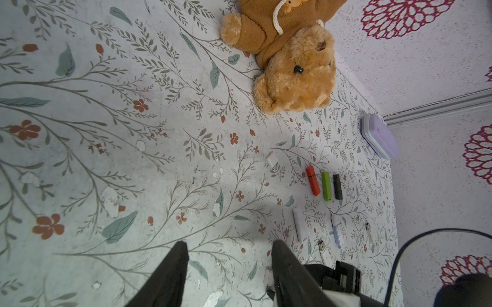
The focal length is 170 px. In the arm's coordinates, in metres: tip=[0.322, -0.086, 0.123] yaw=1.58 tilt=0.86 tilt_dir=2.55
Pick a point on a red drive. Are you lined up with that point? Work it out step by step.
Red drive: pixel (312, 184)
Where the gripper would land, going straight down: (175, 219)
Error right in the picture ≈ 0.259 m
Error up in the picture ≈ 0.041 m
Picture right, in the arm's axes = (cos(yaw), sin(yaw)) = (cos(1.58), sin(1.58)) = (-0.009, 1.000)
Picture up, in the arm's axes = (-sin(yaw), cos(yaw)) = (-1.000, -0.009)
Move = error right × picture right + error up × picture up = 0.259 × (-0.009, 1.000) + 0.041 × (-1.000, -0.009) = (-0.043, 0.259) m
Goal = tip + move = (0.322, -0.086) + (-0.043, 0.259) = (0.279, 0.173) m
Length of the move = √((-0.043)² + 0.259²) = 0.263 m
Lined up (within 0.02 m)? 0.263 ≥ 0.02, so no
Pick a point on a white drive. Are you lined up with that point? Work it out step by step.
White drive: pixel (299, 224)
Where the gripper would land, going straight down: (175, 219)
Error right in the picture ≈ 0.215 m
Error up in the picture ≈ -0.026 m
Picture right, in the arm's axes = (cos(yaw), sin(yaw)) = (cos(1.58), sin(1.58)) = (-0.009, 1.000)
Picture up, in the arm's axes = (-sin(yaw), cos(yaw)) = (-1.000, -0.009)
Move = error right × picture right + error up × picture up = 0.215 × (-0.009, 1.000) + (-0.026) × (-1.000, -0.009) = (0.024, 0.215) m
Goal = tip + move = (0.322, -0.086) + (0.024, 0.215) = (0.346, 0.129) m
Length of the move = √(0.024² + 0.215²) = 0.216 m
Lined up (within 0.02 m)? 0.216 ≥ 0.02, so no
